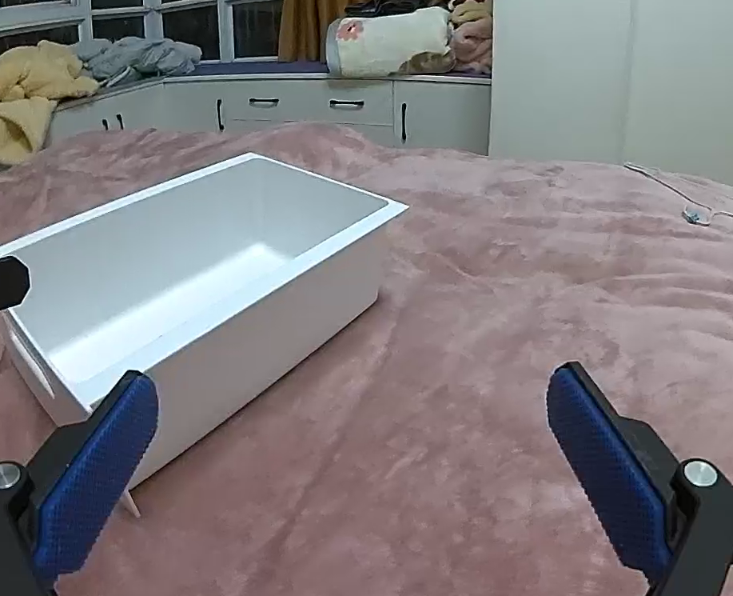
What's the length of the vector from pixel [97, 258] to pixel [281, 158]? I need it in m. I get 0.383 meters.
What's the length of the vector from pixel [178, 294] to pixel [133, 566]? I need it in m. I get 0.267 meters.
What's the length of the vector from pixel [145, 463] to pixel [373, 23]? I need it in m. I get 1.645 meters.
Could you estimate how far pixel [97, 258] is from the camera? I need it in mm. 352 millimeters or so.
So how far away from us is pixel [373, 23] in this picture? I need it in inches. 59.7 inches from the camera.
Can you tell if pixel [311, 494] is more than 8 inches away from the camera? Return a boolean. True
